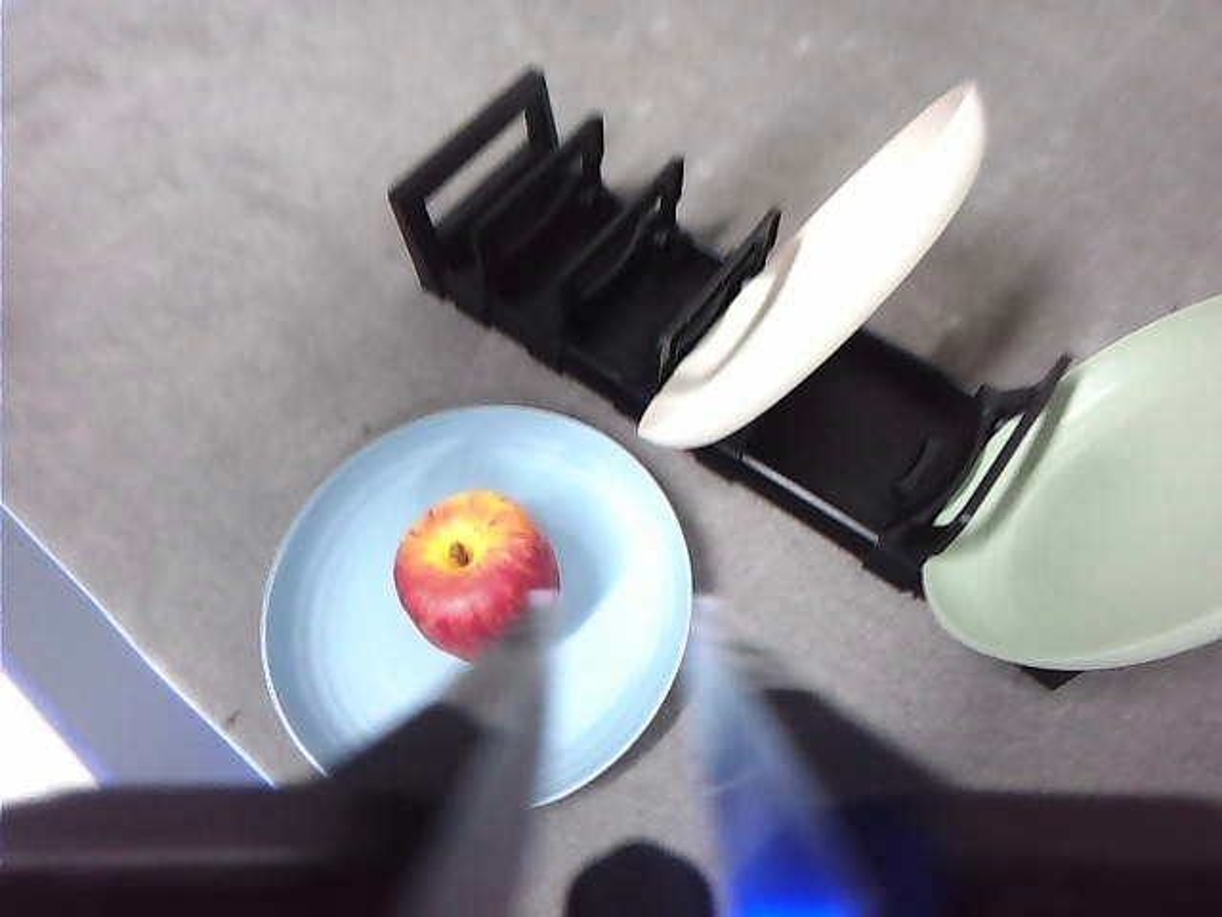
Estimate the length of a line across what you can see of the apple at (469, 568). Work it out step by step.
Real size ~ 6.7 cm
Edge pixels: (412, 620), (530, 514)
Apparent size = sqrt((530 - 412)**2 + (620 - 514)**2) = 159 px
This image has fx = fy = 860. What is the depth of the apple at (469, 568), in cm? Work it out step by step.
Depth = focal length * real size / apparent size = 860 * 6.7 / 159 = 36.2 cm
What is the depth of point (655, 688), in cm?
38.5
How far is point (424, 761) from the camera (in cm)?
8.3
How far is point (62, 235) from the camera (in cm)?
55.2
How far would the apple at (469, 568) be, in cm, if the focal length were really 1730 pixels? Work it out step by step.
Depth = focal length * real size / apparent size = 1730 * 6.7 / 159 = 72.9 cm
